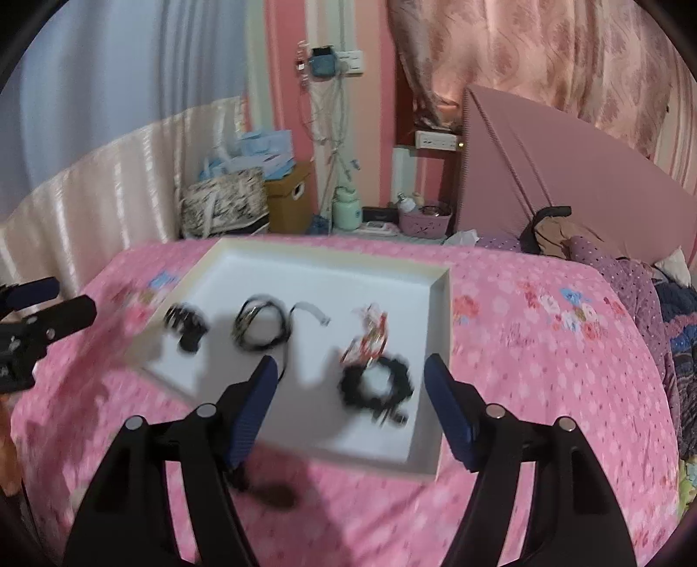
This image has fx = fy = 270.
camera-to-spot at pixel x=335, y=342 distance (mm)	276
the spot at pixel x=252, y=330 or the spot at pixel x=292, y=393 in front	spot at pixel x=292, y=393
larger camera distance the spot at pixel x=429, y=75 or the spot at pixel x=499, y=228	spot at pixel x=499, y=228
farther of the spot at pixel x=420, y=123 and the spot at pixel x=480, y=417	spot at pixel x=420, y=123
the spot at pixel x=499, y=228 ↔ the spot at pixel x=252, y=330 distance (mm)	898
